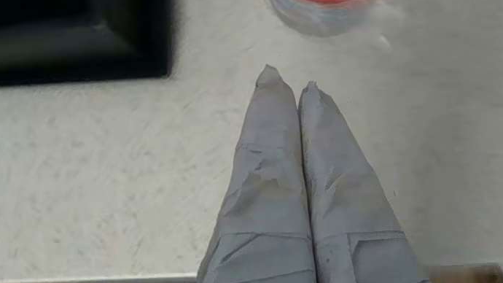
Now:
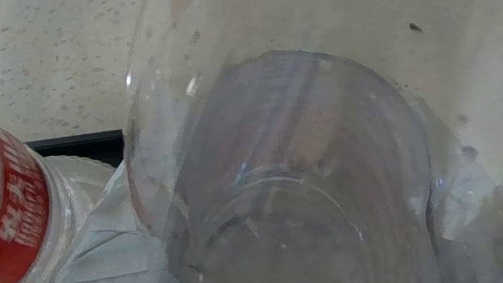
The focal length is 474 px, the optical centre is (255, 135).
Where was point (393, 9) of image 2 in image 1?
out of view
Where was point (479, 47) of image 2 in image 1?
out of view
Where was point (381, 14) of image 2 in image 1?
out of view
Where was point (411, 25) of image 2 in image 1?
out of view
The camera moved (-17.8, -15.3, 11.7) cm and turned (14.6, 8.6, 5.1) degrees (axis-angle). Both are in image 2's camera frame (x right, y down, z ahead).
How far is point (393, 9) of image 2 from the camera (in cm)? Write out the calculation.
Match in image 1: out of view, so can't triangulate
Estimated depth ~ 21.8 cm
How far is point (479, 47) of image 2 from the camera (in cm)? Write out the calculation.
Match in image 1: out of view, so can't triangulate
Estimated depth ~ 20.8 cm
